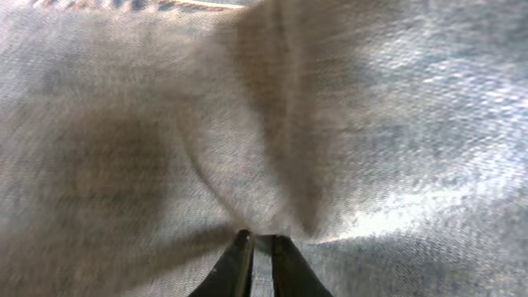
Prompt: whats the distance to the denim located at (308, 120) from the gripper fingers
Response: 5.3 cm.

